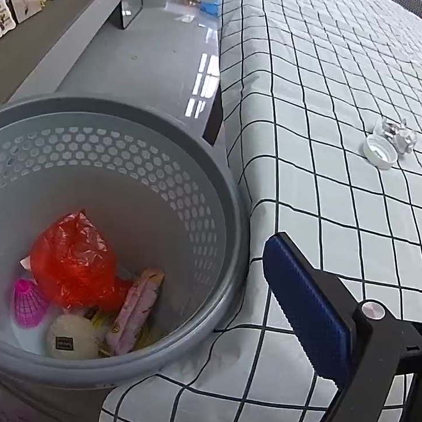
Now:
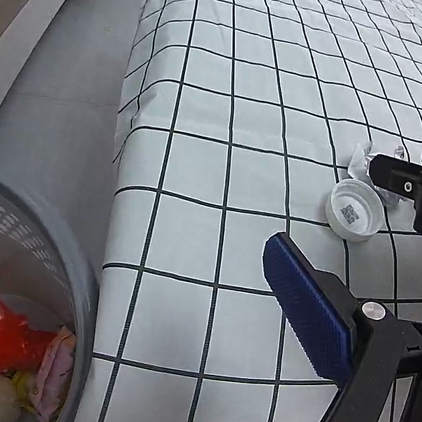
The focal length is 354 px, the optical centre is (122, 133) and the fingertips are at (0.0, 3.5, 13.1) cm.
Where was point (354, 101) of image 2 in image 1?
[372, 101]
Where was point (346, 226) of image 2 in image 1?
[377, 156]
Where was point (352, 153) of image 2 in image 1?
[374, 126]
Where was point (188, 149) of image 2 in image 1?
[284, 108]
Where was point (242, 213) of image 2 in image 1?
[321, 144]
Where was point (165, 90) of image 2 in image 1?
[263, 75]
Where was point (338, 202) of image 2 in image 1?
[369, 147]
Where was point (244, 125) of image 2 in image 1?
[311, 101]
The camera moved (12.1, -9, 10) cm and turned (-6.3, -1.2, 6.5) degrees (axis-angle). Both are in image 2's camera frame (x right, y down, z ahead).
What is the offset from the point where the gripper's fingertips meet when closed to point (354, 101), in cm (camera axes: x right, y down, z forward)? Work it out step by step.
Match in image 1: (372, 101)
Lens distortion: too large to triangulate
Estimated depth ≈ 25.0 cm
Right of the camera ≈ 19.5 cm
Down from the camera ≈ -2.7 cm
From the fingertips = (right, down, depth) − fingertips = (19.5, -2.7, 25.0) − (0.0, 3.5, 13.1) = (19.5, -6.2, 11.9) cm
Between the fingers? no
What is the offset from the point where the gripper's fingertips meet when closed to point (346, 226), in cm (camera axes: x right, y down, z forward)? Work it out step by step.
Match in image 1: (377, 156)
Lens distortion: too large to triangulate
Estimated depth ≈ 16.9 cm
Right of the camera ≈ 12.9 cm
Down from the camera ≈ 5.3 cm
From the fingertips = (right, down, depth) − fingertips = (12.9, 5.3, 16.9) − (0.0, 3.5, 13.1) = (12.9, 1.8, 3.8) cm
Between the fingers? no
